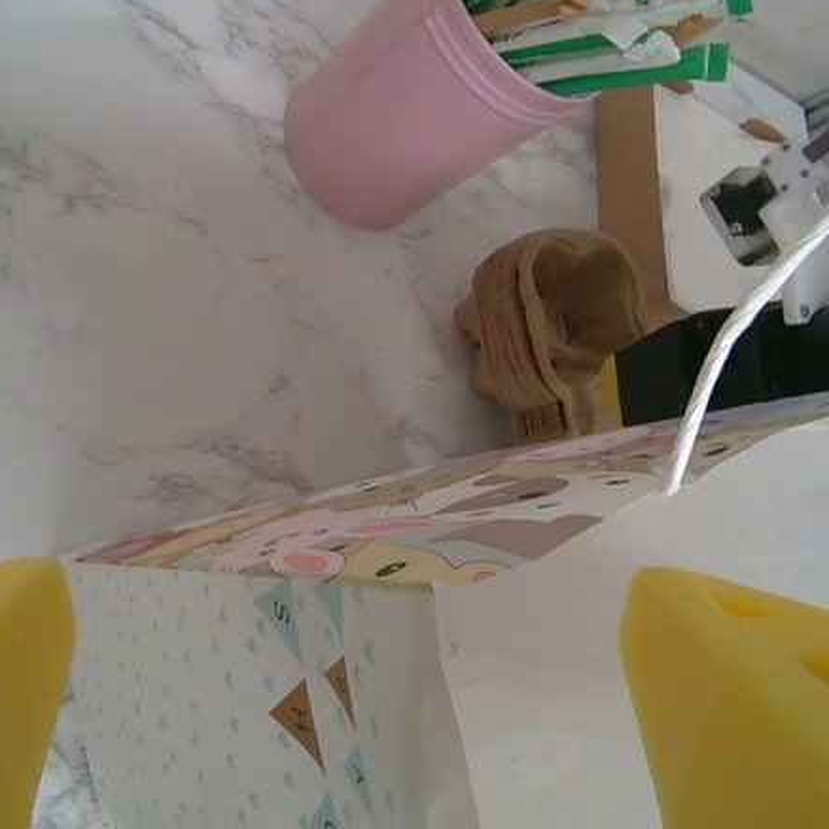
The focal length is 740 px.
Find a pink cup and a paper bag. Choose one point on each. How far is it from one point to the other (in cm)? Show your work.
Pink cup: at (409, 110), depth ~ 36.0 cm
Paper bag: at (530, 659), depth ~ 11.4 cm
Offset in the image plane ~ 17.3 cm
Depth offset = 36.0 - 11.4 = 24.6 cm
Straight-line distance = sqrt(offset in the image plane**2 + depth offset**2) = sqrt(17.3**2 + 24.6**2) = 30.1 cm
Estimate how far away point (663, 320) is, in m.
0.542
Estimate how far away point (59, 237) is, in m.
0.358
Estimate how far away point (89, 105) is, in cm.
38.0
